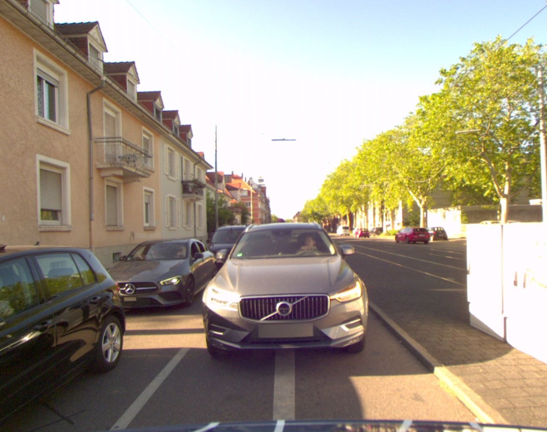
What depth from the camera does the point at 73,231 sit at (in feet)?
42.8

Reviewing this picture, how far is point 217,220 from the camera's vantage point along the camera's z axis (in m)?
38.5

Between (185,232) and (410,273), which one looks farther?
(185,232)

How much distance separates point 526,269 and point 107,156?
52.2ft

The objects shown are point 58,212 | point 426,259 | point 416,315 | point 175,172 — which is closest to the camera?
point 416,315

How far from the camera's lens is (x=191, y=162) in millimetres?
29495

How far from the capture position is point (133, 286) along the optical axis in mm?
7015

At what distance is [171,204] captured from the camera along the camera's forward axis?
978 inches

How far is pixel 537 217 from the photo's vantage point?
42830 mm

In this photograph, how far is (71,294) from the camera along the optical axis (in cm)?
387

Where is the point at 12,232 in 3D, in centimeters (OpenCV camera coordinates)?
(-696, 46, 1016)

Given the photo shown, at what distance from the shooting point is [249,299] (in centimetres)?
388

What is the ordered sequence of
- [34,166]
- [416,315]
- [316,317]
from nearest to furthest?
[316,317] < [416,315] < [34,166]

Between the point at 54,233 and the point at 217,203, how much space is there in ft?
89.4

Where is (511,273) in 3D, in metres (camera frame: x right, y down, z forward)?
(2.65, 0.64, 4.09)

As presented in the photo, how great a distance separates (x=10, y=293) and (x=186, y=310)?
4.68 metres

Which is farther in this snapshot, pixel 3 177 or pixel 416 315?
pixel 3 177

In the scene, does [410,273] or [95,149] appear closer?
[410,273]

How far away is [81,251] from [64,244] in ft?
3.41

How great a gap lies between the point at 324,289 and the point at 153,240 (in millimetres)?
18268

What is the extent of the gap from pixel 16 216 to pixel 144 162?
7301 millimetres

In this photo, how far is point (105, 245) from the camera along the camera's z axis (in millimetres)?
15265

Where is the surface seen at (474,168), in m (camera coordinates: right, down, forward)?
(17.05, -3.97, 31.61)
